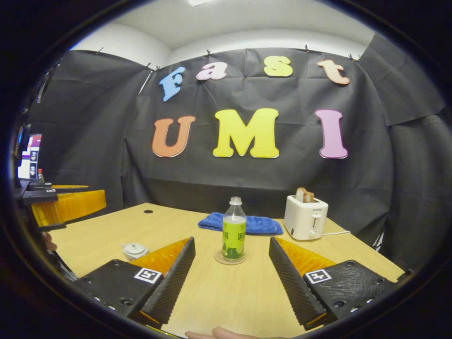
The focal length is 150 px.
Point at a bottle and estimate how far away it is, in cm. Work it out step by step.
Pixel: (233, 229)
Edges: (222, 228), (245, 229)
Size in pixels = √((245 − 222)² + (229 − 228)²) = 23 px
Actual size ≈ 5.7 cm
Depth = focal length × actual size ÷ size in pixels = 150 × 5.7 ÷ 23 = 37.2 cm
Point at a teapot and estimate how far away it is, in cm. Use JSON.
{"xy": [134, 250], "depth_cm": 24.8}
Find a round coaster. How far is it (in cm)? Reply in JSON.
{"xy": [230, 262], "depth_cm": 36.1}
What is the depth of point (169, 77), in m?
0.972
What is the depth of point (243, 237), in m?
0.366
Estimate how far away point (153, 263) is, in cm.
8.5
